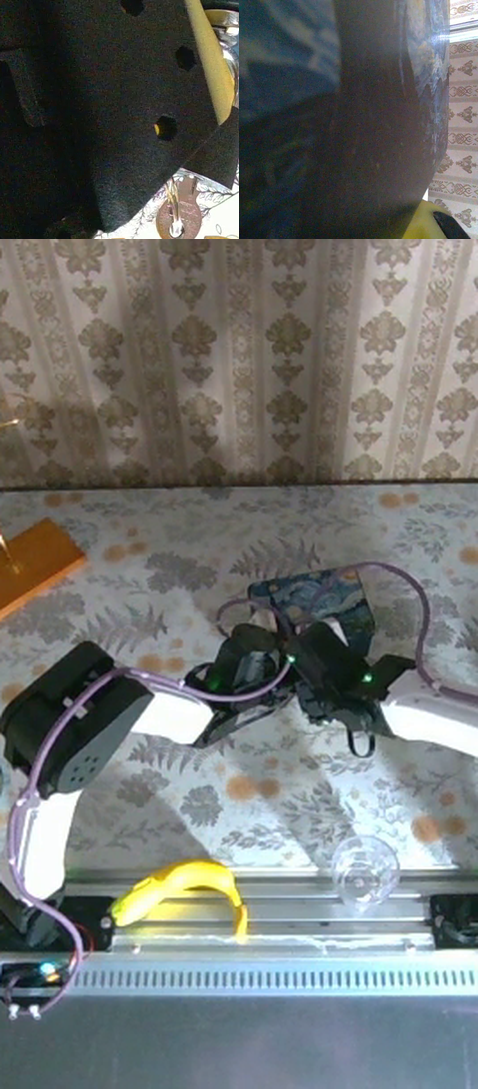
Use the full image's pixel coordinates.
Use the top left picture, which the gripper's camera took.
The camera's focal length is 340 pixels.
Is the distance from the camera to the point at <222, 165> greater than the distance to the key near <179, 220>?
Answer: No
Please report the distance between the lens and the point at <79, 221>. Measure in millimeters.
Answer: 66 mm
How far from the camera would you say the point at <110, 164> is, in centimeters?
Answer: 6.6 cm
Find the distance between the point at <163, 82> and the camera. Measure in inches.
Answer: 2.9 in
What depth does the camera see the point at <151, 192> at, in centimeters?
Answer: 7.0 cm
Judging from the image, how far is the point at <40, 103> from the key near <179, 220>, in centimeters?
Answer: 10.9 cm
